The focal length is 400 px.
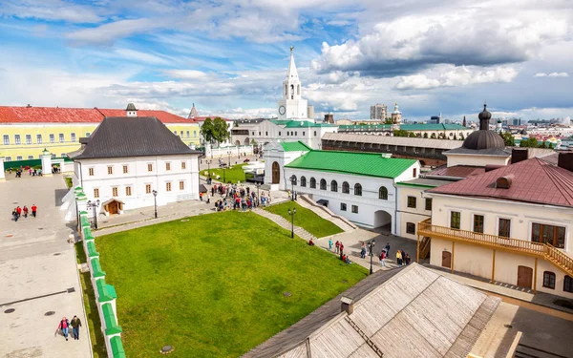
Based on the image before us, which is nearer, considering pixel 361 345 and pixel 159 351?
pixel 361 345

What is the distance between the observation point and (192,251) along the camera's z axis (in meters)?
29.2

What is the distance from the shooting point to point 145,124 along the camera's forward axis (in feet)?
136

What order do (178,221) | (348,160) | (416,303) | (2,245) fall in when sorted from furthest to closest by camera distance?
(348,160) > (178,221) > (2,245) > (416,303)

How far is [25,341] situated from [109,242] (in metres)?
13.5

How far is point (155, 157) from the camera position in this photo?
39.7 m

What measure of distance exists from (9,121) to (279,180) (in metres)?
41.0

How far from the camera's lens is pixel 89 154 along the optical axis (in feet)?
121

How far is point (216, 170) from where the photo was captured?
6475 cm

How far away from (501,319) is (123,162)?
32.9m

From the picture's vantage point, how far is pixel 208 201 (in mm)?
41562

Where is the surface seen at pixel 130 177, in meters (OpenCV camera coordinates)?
(-14.97, -0.18, 38.75)

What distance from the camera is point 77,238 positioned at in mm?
27984

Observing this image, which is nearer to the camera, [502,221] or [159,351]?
[159,351]

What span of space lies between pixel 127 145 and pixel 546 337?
35.9m

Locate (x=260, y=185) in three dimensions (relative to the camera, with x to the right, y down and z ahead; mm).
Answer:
(-3418, 870, 52594)

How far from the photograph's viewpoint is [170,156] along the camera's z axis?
40.4 metres

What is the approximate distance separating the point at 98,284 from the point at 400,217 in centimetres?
2838

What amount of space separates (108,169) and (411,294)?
31301 mm

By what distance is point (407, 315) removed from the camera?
47.2ft

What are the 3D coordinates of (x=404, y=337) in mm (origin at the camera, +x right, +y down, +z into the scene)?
(3931, 5284, 13469)

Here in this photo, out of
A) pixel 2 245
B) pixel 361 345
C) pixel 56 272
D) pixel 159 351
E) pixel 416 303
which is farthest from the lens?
pixel 2 245

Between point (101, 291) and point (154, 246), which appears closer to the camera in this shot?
point (101, 291)
